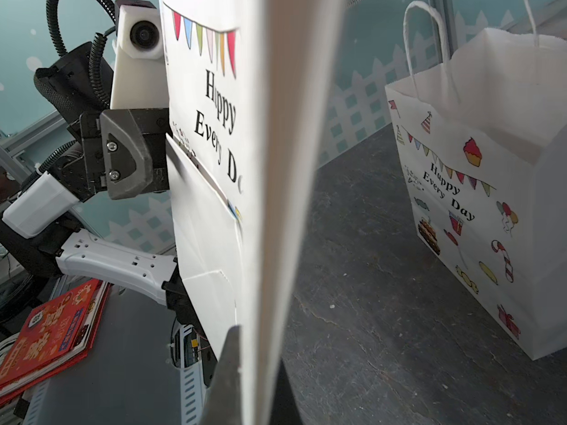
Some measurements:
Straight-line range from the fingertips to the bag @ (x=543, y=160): 25.5 centimeters.
